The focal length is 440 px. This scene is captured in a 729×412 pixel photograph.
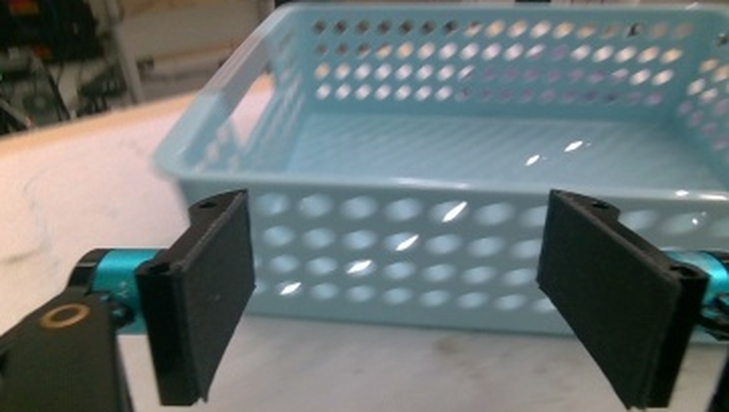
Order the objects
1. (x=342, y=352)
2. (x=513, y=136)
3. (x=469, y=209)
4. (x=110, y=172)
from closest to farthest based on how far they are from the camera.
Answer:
(x=469, y=209), (x=342, y=352), (x=110, y=172), (x=513, y=136)

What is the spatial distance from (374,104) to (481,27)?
0.09m

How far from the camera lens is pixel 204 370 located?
0.249ft

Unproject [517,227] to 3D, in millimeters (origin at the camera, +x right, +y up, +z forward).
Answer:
(55, -8, 156)

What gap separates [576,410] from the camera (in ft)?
0.55

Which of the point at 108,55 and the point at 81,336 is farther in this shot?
the point at 108,55

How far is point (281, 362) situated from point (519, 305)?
0.333 feet

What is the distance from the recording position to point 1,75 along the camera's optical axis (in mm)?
1261

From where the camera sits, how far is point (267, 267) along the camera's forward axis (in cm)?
17.7

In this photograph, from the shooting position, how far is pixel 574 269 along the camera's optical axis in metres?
0.09

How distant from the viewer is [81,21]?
2142 millimetres

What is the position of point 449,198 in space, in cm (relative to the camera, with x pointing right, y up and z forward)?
(2.9, 0.2, 14.9)

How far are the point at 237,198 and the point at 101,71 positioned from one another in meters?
2.32

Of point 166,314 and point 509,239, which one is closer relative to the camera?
point 166,314

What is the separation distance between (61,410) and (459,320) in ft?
0.54

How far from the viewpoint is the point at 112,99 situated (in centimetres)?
180.7

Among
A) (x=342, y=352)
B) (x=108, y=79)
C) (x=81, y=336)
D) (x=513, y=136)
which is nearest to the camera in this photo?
(x=81, y=336)

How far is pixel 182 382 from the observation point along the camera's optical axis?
7.2 cm

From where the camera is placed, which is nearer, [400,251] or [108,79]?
[400,251]

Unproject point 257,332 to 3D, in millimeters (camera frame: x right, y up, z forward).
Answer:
(-47, -56, 191)

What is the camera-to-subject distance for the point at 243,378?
6.76 inches

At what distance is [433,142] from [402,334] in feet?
0.54
